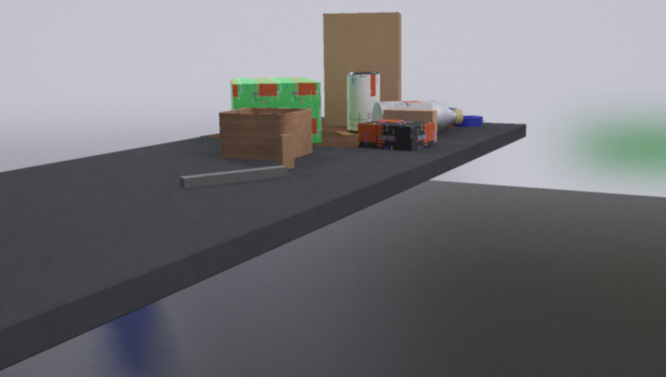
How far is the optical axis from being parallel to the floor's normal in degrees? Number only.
79
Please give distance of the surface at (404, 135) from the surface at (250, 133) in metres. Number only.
0.259
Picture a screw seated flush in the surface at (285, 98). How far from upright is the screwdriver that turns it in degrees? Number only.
90
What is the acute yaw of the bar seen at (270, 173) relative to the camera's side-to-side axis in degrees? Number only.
33
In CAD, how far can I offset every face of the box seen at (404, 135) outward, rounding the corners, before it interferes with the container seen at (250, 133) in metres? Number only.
0.093
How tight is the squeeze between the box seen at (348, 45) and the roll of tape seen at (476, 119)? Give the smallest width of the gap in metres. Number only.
0.116
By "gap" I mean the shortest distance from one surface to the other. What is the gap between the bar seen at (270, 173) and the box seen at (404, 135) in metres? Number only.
0.292
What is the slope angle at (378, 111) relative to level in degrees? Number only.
89
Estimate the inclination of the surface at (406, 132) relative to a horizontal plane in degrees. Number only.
90
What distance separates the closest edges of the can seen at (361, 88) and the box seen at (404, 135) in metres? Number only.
0.148
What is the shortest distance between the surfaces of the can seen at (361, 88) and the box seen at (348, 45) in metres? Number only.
0.072
